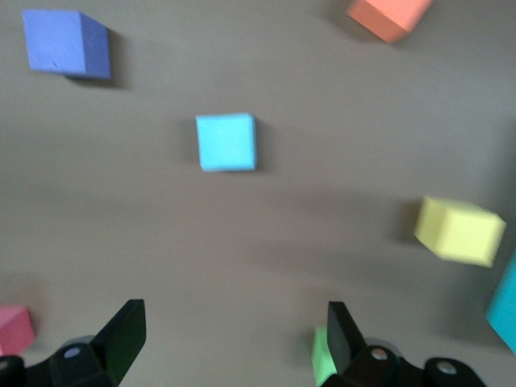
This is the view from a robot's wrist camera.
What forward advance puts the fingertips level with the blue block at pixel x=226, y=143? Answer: Around 0.207 m to go.
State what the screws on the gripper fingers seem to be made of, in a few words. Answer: Metal
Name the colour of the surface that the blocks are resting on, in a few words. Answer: Grey
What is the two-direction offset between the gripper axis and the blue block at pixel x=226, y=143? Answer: Just 0.025 m to the left and 0.096 m up.
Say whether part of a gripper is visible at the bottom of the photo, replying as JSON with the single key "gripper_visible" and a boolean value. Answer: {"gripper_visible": true}
